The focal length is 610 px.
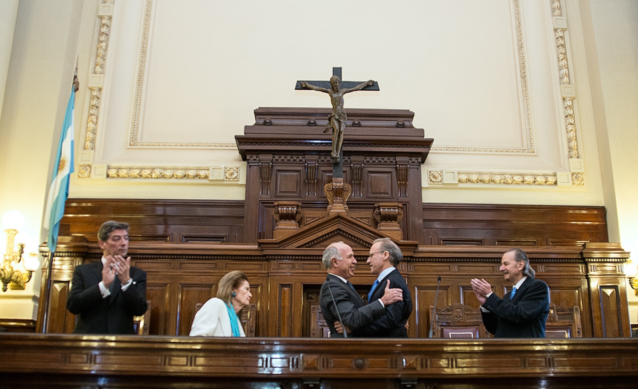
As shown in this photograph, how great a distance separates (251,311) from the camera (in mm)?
5922

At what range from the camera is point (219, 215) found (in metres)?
8.03

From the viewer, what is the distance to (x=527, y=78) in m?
8.87

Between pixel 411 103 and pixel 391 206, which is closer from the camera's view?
pixel 391 206

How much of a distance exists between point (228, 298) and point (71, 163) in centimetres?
349

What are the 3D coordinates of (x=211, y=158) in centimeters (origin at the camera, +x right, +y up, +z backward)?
(-147, 49, -839)

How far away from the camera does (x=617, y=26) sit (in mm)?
8555

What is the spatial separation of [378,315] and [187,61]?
612 centimetres

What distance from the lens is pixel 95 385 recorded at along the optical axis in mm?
3451

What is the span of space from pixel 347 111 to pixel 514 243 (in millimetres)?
2805

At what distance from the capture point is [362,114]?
326 inches

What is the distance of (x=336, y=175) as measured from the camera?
23.0ft

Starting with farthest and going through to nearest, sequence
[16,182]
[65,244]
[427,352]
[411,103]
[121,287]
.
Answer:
[411,103] > [16,182] > [65,244] > [121,287] > [427,352]

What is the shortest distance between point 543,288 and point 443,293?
7.01 ft

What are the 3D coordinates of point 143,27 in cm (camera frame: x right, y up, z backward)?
(-256, 244, -892)

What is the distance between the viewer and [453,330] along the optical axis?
19.6 ft

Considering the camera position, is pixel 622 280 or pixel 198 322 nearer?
pixel 198 322

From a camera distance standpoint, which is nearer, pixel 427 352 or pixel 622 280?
pixel 427 352

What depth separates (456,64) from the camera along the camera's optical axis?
29.3 feet

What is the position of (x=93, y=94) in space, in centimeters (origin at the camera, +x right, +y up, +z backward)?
(-316, 140, -856)

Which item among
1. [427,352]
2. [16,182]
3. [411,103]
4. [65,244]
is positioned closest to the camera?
[427,352]

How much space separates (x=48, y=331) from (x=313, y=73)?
16.2ft

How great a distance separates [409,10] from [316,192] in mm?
3286
